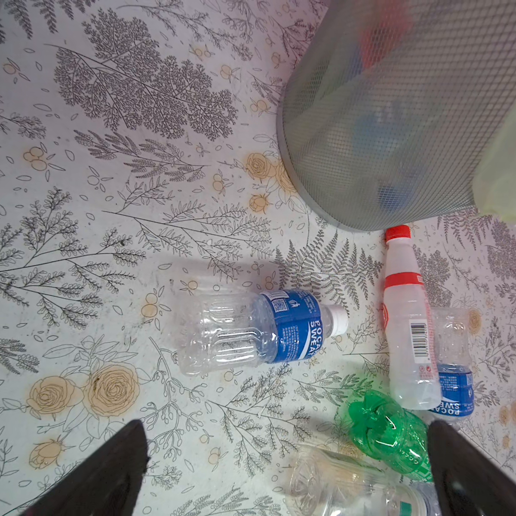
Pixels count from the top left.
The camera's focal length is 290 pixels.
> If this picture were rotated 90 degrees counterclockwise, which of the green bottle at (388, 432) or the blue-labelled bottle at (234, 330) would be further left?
the blue-labelled bottle
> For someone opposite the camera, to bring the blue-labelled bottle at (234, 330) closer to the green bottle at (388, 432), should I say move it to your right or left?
left
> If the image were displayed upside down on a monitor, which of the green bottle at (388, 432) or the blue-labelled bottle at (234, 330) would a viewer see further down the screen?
the blue-labelled bottle
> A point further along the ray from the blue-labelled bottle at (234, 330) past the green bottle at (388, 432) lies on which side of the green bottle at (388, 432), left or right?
right
